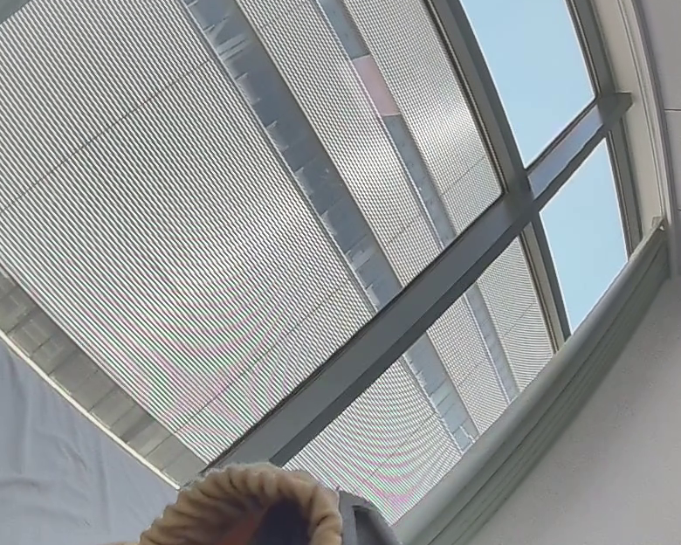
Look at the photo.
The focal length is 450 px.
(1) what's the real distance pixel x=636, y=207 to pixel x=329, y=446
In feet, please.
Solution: 7.2
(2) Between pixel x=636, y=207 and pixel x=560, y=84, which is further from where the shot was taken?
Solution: pixel x=636, y=207
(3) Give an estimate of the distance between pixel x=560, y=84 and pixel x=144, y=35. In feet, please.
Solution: 6.0
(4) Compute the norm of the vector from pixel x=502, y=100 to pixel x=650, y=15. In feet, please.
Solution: 2.9
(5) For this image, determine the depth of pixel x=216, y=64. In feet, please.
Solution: 3.6
